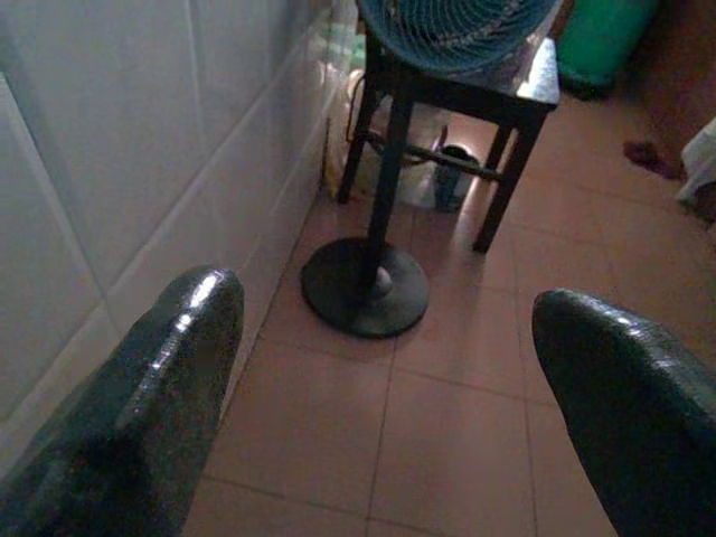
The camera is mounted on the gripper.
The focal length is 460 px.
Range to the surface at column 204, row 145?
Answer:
17.6 in
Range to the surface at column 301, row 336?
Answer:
36.2 in
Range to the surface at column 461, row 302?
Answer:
40.8 in
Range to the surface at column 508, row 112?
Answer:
35.5 in
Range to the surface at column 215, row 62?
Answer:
16.8 in
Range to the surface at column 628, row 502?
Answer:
2.8 in
